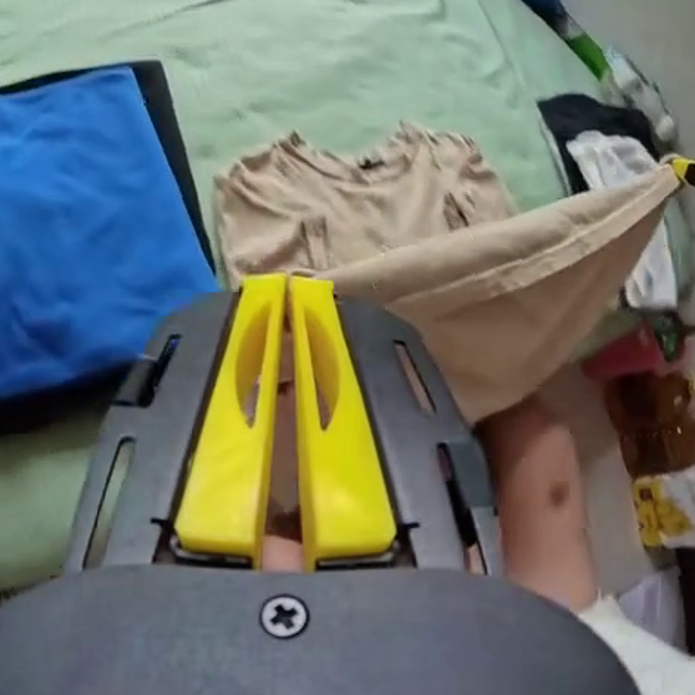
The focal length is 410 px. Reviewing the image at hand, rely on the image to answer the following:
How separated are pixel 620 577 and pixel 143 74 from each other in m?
1.959

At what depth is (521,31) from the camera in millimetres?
931

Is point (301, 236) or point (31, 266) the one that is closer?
point (31, 266)

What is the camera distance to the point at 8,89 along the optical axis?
0.310 metres

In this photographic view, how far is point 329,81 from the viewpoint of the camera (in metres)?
0.550

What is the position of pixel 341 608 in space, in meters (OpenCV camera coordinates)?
(0.000, 0.037, 0.053)

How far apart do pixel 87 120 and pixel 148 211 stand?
0.450 feet

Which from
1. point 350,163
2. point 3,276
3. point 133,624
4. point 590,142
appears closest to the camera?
point 133,624

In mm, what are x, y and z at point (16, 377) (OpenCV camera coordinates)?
(-273, 32, 277)

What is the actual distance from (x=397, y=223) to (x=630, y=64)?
1029 mm

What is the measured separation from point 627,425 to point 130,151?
168.3 cm

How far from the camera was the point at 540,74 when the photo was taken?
2.835 ft

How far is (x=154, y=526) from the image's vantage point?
63 millimetres

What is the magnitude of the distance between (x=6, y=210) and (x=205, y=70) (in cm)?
34.8

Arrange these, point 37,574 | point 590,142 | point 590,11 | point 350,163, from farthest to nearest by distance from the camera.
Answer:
1. point 590,11
2. point 590,142
3. point 350,163
4. point 37,574

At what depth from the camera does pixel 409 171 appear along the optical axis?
1.861 ft

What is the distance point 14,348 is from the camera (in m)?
0.274

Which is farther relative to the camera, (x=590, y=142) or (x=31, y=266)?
(x=590, y=142)

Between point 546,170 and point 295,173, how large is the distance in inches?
20.54

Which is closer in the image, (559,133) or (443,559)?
(443,559)

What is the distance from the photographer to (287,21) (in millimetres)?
566

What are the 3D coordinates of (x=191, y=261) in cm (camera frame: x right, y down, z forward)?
(-14.7, -7.9, 36.6)

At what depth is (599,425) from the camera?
1371mm
